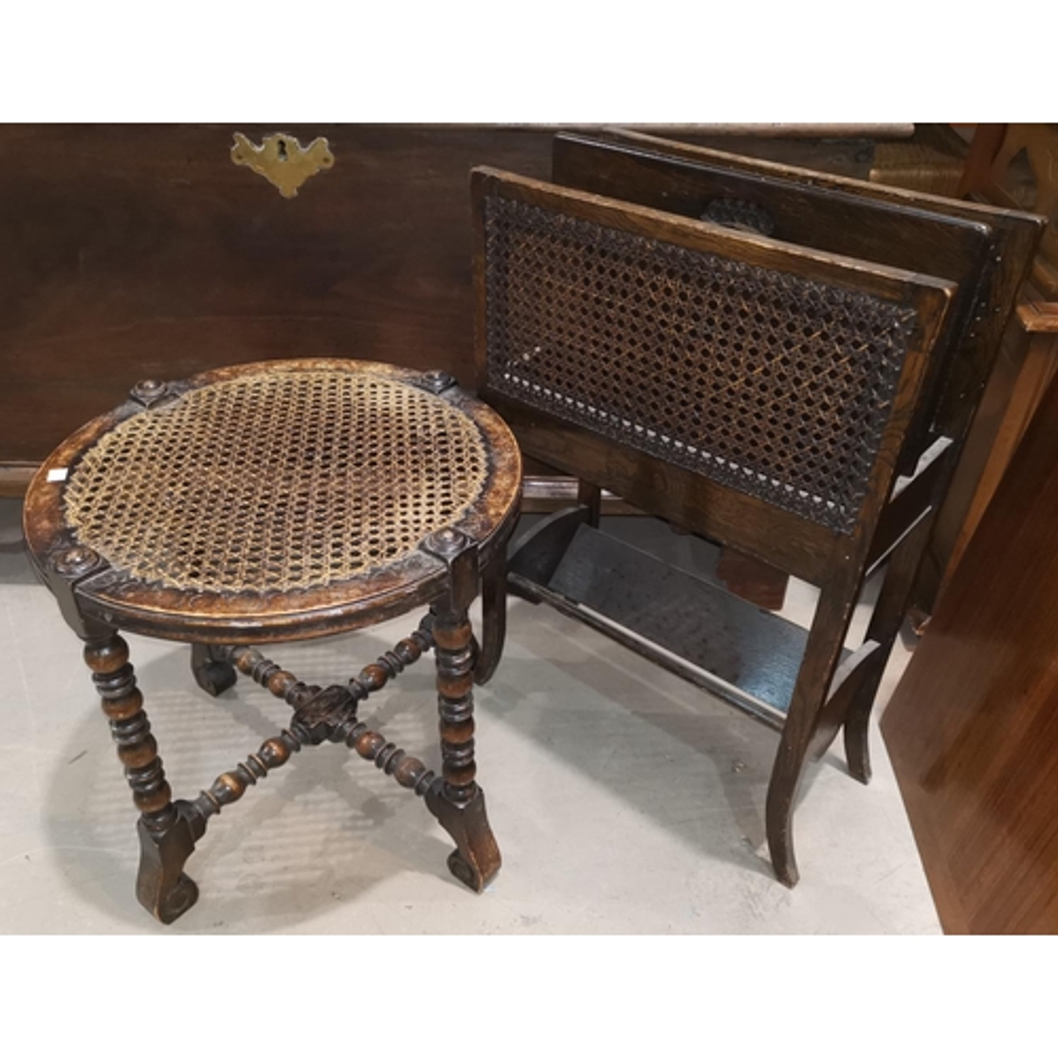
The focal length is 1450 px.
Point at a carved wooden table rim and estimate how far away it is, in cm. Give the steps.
Location: (295, 580)
Edge pixels: (28, 542), (502, 593)
Apparent size = sqrt((502 - 28)**2 + (593 - 542)**2) = 477 px
Physical size ~ 43.6 cm
Distance = focal length * physical size / apparent size = 1450 * 43.6 / 477 = 132.5 cm
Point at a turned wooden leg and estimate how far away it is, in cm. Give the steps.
Location: (458, 722)
Edge pixels: (449, 532), (470, 887)
Apparent size = sqrt((470 - 449)**2 + (887 - 532)**2) = 356 px
Physical size ~ 34.7 cm
Distance = focal length * physical size / apparent size = 1450 * 34.7 / 356 = 141.3 cm
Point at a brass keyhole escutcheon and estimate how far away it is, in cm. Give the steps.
Location: (282, 159)
Edge pixels: (231, 153), (333, 163)
Apparent size = sqrt((333 - 231)**2 + (163 - 153)**2) = 102 px
Physical size ~ 11.2 cm
Distance = focal length * physical size / apparent size = 1450 * 11.2 / 102 = 159.2 cm
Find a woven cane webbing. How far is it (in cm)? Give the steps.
Location: (692, 354)
Edge pixels: (485, 274), (879, 430)
Apparent size = sqrt((879 - 485)**2 + (430 - 274)**2) = 424 px
Physical size ~ 38.9 cm
Distance = focal length * physical size / apparent size = 1450 * 38.9 / 424 = 133.0 cm
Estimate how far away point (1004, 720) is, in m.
1.43
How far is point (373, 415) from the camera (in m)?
1.42
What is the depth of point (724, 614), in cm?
159.9
